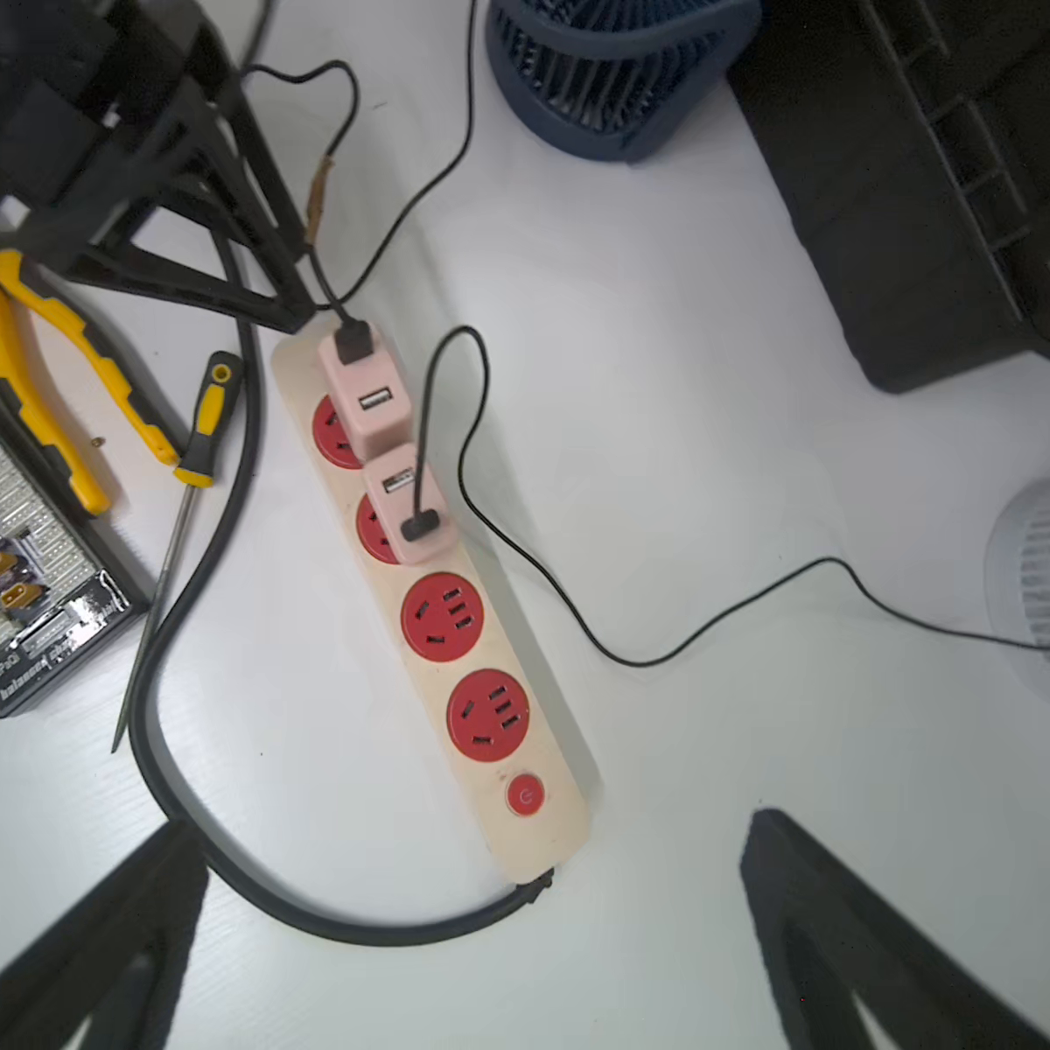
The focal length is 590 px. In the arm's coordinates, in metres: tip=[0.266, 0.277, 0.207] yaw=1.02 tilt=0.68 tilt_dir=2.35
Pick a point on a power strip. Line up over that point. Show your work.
Power strip: at (457, 654)
Spot straight below the gripper: (397, 709)
Gap right in the picture: about 0.024 m
Gap up in the picture: about 0.025 m
Picture right, in the arm's axes = (cos(yaw), sin(yaw)) = (cos(1.02), sin(1.02)) = (0.523, 0.852)
Picture up, in the arm's axes = (-sin(yaw), cos(yaw)) = (-0.852, 0.523)
Move = gap right * picture right + gap up * picture up = 0.024 * (0.523, 0.852) + 0.025 * (-0.852, 0.523) = (-0.009, 0.034) m
Target = tip + move = (0.266, 0.277) + (-0.009, 0.034) = (0.257, 0.311) m
Distance to move = sqrt((-0.009)^2 + 0.034^2) = 0.035 m
Lined up before moving (within 0.02 m)? 0.035 >= 0.02, so no
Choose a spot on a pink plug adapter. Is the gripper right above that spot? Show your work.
Pink plug adapter: at (387, 475)
Spot straight below the gripper: (397, 709)
Gap right in the picture: about -0.010 m
Gap up in the picture: about 0.094 m
Picture right, in the arm's axes = (cos(yaw), sin(yaw)) = (cos(1.02), sin(1.02)) = (0.523, 0.852)
Picture up, in the arm's axes = (-sin(yaw), cos(yaw)) = (-0.852, 0.523)
Move = gap right * picture right + gap up * picture up = -0.010 * (0.523, 0.852) + 0.094 * (-0.852, 0.523) = (-0.085, 0.041) m
Target = tip + move = (0.266, 0.277) + (-0.085, 0.041) = (0.181, 0.318) m
Distance to move = sqrt((-0.085)^2 + 0.041^2) = 0.094 m
Lined up (within 0.02 m)? 0.094 >= 0.02, so no
